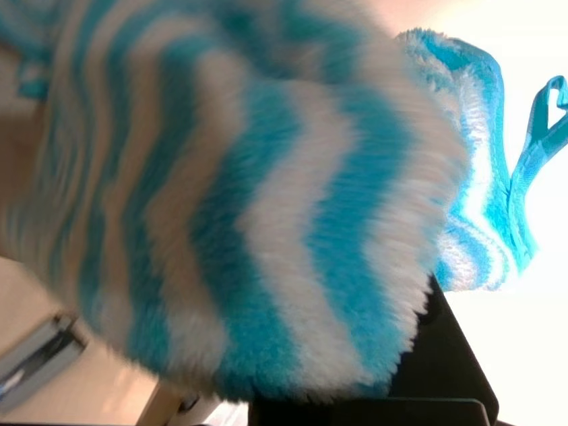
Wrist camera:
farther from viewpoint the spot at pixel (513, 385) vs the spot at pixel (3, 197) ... the spot at pixel (513, 385)
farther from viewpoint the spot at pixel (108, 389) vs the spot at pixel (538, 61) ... the spot at pixel (108, 389)
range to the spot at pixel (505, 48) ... 12.2 in
